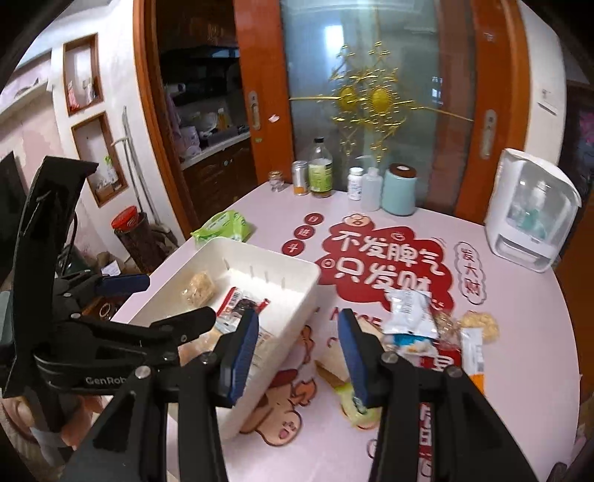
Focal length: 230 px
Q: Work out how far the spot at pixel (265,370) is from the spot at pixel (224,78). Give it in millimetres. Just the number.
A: 2530
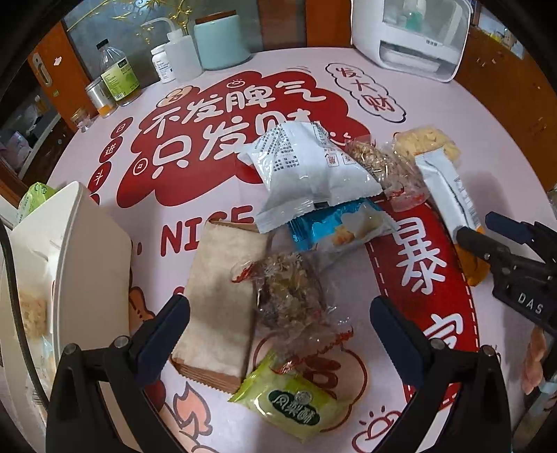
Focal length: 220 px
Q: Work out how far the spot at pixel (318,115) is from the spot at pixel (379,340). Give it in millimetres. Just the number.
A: 252
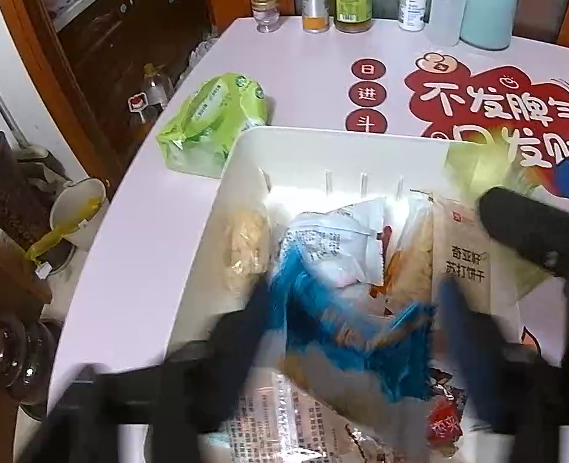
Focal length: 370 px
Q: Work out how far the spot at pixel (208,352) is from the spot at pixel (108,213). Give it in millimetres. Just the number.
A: 399
